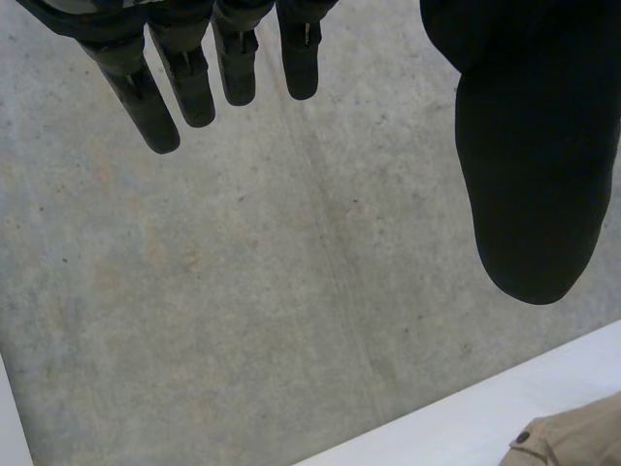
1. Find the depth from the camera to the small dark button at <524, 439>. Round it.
19 inches
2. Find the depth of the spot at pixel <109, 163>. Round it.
26 inches
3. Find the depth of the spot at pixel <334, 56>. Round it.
30 inches
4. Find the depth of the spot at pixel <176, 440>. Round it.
26 inches
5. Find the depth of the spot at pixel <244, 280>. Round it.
27 inches
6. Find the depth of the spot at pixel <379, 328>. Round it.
29 inches
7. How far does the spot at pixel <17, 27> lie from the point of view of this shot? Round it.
25 inches
